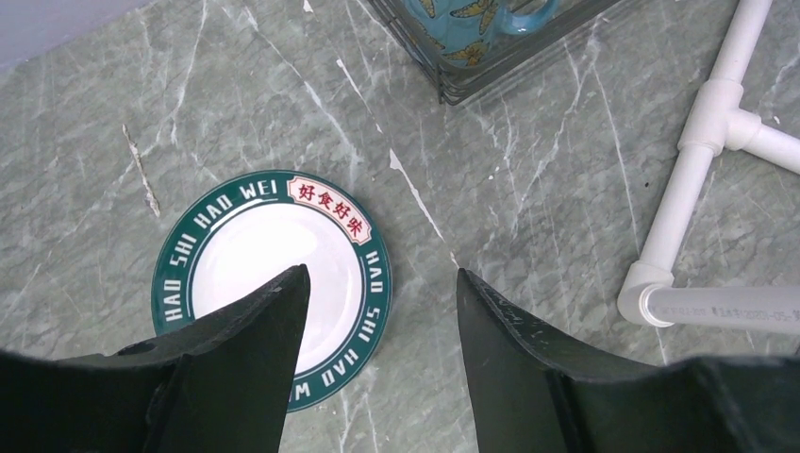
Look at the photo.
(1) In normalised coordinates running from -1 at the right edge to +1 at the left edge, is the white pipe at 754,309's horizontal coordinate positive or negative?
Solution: negative
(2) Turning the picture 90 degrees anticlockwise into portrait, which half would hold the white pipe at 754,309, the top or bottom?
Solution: top
